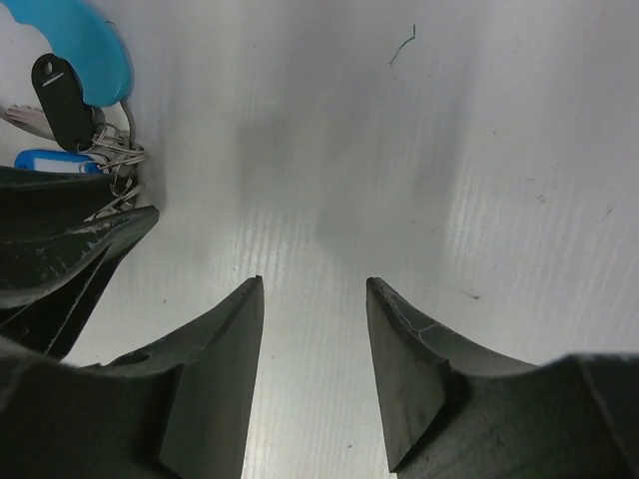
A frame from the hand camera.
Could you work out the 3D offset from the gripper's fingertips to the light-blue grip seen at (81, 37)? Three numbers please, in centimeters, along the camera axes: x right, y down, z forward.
(-10.7, -11.0, 2.6)
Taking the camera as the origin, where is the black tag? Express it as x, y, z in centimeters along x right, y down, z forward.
(-12.7, -7.7, 18.4)
